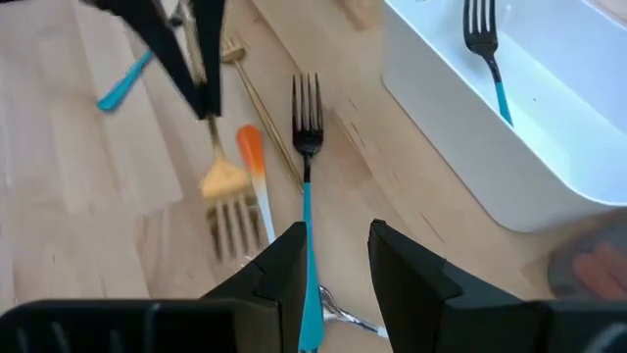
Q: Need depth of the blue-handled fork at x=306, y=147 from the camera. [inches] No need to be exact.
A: 10 in
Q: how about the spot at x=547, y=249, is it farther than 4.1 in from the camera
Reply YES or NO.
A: YES
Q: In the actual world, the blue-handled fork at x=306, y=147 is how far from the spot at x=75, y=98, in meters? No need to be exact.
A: 0.24 m
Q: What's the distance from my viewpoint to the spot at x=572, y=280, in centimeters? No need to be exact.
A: 20 cm
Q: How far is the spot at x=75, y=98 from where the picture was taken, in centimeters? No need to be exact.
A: 31 cm
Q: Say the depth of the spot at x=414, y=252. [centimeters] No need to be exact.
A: 8 cm
